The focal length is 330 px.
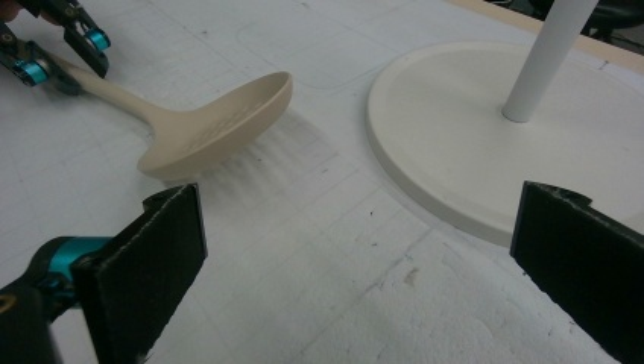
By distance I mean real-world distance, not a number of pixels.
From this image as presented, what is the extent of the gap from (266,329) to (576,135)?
229mm

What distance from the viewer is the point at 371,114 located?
0.750ft

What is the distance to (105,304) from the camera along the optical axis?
5.4cm

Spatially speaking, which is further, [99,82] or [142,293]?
[99,82]

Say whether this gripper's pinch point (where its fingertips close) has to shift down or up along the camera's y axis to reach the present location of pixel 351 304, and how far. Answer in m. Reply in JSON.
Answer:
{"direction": "down", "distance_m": 0.049}

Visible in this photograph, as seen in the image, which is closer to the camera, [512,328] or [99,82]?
[512,328]

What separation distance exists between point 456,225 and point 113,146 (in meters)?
0.23

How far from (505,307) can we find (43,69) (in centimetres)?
32.8

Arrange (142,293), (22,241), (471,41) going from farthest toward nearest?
(471,41) → (22,241) → (142,293)

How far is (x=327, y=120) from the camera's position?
0.24 meters

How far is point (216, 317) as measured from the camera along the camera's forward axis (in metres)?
0.15

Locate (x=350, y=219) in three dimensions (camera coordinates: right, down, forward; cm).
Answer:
(1.6, 2.0, 18.5)

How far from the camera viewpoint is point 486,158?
204 mm

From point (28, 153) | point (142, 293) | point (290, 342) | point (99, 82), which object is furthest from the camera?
point (99, 82)

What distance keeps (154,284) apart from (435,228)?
0.15 metres

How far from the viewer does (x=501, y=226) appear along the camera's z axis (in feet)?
0.56

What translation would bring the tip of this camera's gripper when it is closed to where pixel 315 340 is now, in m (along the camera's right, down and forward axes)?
(-0.011, 0.061, 0.031)

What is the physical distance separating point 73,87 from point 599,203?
0.36 m

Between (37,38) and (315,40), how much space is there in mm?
276

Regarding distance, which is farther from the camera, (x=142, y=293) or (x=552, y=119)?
(x=552, y=119)

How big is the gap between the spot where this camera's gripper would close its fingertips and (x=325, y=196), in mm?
83

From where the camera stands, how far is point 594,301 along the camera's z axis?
7.0 cm

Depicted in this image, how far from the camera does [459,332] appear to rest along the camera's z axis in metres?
0.14

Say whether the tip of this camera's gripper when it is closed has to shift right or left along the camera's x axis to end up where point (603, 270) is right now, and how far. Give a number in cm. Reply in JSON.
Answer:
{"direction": "right", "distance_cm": 4.9}

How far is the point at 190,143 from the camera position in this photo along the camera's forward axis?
0.21 meters

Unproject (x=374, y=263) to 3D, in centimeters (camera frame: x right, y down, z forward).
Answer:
(2.7, 4.1, 16.7)

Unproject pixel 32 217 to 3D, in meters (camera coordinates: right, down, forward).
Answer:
(-0.166, 0.020, 0.189)
